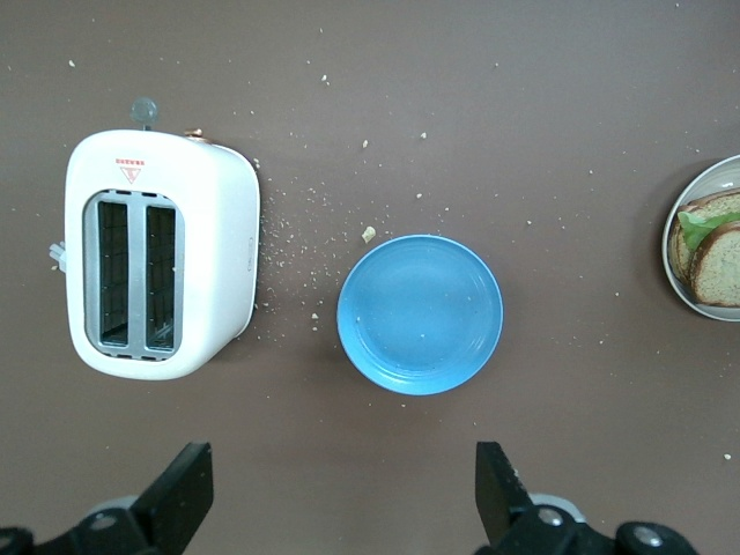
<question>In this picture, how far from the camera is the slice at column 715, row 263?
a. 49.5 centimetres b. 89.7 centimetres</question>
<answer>a</answer>
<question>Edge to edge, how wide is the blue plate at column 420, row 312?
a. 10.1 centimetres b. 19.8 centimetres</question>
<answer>b</answer>
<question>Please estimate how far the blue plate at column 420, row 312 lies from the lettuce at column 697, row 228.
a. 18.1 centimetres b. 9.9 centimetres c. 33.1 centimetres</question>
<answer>c</answer>
